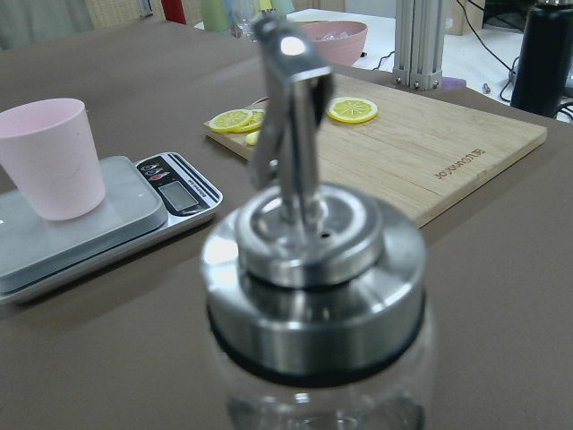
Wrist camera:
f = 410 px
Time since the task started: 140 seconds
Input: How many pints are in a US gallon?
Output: 8 pints
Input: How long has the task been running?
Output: The task has been running for 140 seconds.
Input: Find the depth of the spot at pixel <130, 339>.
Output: 11.3 inches
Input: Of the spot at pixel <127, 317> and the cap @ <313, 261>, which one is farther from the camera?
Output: The spot at pixel <127, 317>
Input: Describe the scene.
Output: A clear container with a shiny metal pump-style top stands close to the camera on a brown table. Behind it are a pink cup on a digital scale and a wooden cutting board with lemon slices. A pink bowl, a metal post and a dark bottle are further back.
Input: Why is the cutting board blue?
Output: It isn't blue; it's light wood-coloured.
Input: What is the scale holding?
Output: A pink cup is on it.
